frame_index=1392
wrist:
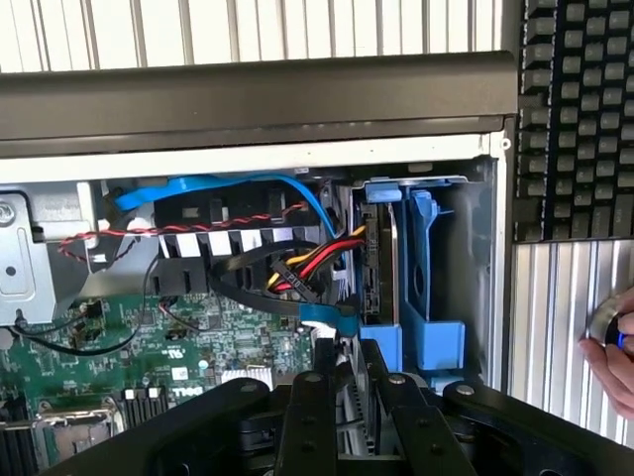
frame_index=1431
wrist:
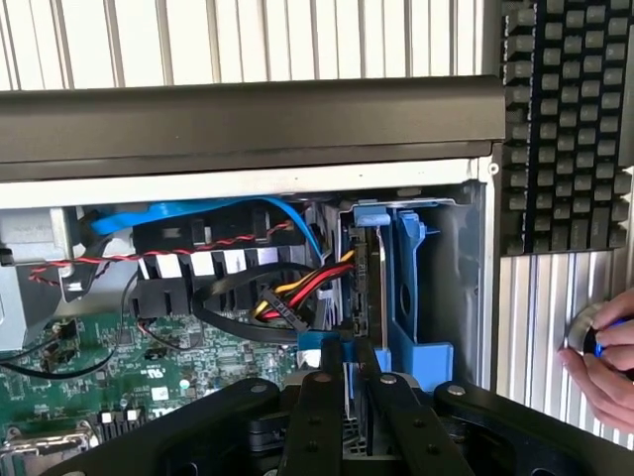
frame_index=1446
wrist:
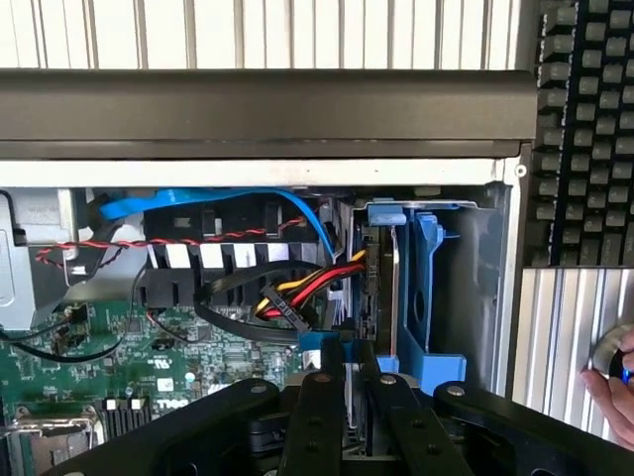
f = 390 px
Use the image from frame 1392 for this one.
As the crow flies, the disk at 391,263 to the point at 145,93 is 14.0 cm.
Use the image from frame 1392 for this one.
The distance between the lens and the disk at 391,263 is 20.2 cm.
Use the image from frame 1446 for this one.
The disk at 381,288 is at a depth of 18.8 cm.
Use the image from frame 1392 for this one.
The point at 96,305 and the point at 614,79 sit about 46.7 cm from each other.
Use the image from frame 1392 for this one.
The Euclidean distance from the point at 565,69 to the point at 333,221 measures 22.8 cm.
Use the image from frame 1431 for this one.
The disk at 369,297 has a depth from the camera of 19.9 cm.
